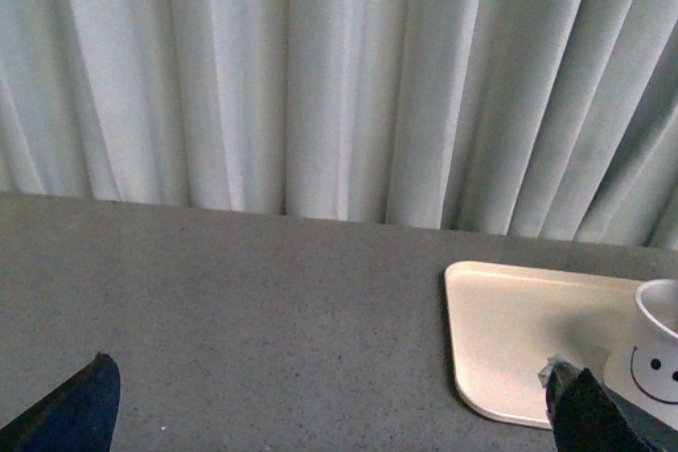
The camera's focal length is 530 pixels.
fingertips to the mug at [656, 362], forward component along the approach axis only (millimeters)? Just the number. 210
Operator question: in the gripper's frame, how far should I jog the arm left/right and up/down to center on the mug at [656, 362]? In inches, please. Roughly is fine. right 10 / down 7
